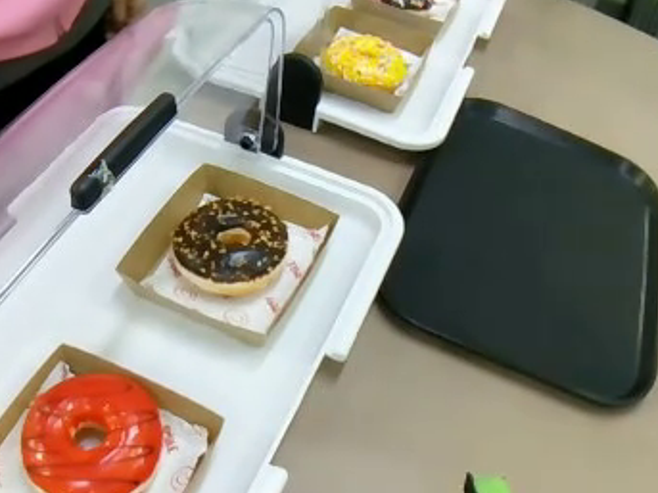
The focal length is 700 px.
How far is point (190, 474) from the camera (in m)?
0.444
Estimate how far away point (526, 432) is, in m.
0.492
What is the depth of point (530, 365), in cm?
53.2
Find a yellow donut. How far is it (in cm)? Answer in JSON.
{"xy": [369, 60], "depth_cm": 71.2}
